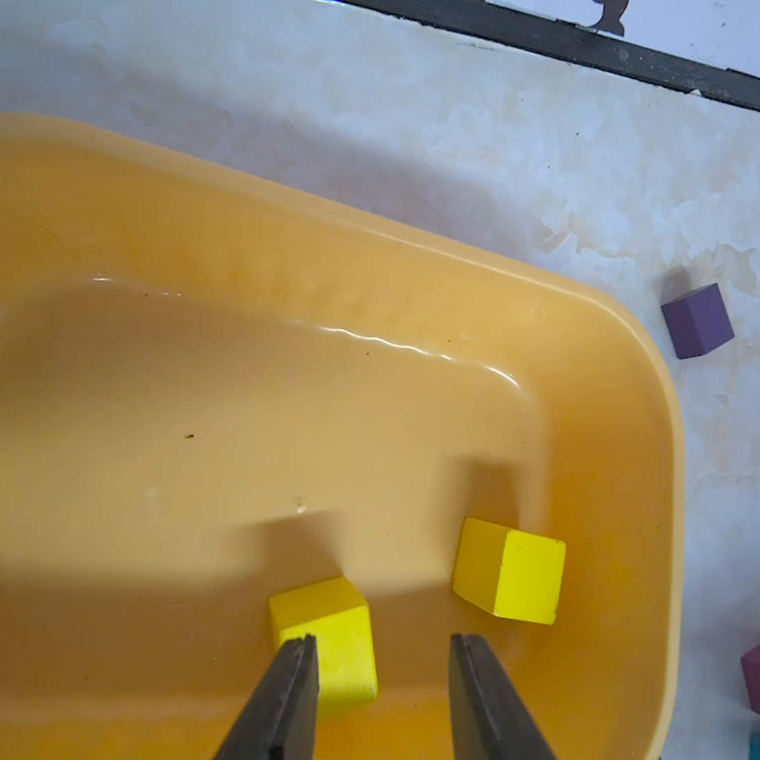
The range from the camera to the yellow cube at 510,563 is 0.175 meters.
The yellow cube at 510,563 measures 0.040 meters across.
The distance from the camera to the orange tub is 0.159 meters.
